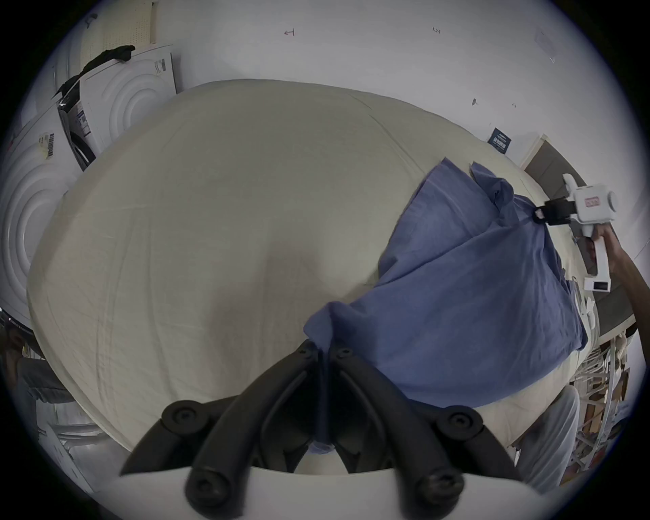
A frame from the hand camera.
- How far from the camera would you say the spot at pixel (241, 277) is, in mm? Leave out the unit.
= 147
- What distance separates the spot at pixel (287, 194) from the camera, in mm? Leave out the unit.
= 196
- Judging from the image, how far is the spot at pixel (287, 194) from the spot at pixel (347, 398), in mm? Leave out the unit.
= 189
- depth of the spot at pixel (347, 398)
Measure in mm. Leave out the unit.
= 70
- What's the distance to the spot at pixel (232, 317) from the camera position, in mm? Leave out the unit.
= 130
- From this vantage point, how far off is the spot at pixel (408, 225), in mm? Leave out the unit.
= 194
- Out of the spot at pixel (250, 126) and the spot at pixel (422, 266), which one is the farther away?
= spot at pixel (250, 126)
